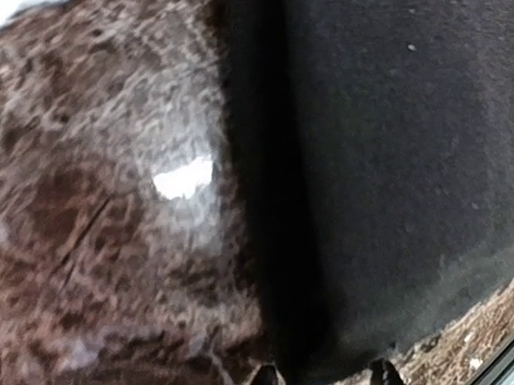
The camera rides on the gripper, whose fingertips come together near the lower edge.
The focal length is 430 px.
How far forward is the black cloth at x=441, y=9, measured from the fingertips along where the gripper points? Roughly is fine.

about 3 cm

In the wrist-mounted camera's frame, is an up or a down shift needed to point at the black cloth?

up

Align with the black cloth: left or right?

right

